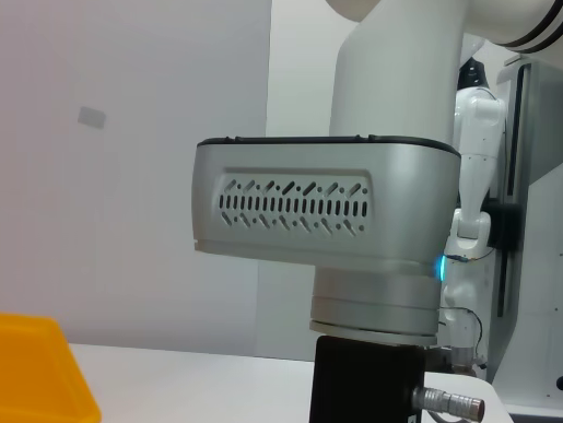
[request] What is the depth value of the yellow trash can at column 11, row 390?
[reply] Approximately 43 cm.
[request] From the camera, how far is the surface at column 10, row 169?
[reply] Approximately 79 cm.
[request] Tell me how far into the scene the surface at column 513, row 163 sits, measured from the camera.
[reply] Approximately 194 cm.
